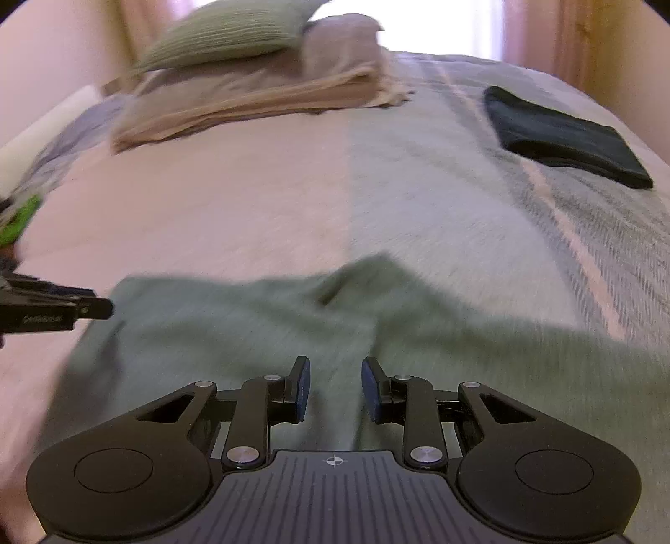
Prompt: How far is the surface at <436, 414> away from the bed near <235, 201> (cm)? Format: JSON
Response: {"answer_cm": 35.9}

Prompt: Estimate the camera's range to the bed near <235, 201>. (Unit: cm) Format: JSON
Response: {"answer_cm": 36.2}

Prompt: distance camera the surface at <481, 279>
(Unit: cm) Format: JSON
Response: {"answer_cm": 24.2}

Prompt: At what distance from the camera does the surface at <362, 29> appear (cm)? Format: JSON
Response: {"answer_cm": 50.1}

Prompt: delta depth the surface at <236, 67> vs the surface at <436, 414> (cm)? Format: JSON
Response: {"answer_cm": 43.5}

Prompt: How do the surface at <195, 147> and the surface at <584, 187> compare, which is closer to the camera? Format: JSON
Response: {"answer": "surface at <584, 187>"}

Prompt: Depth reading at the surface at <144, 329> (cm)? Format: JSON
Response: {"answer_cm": 21.5}

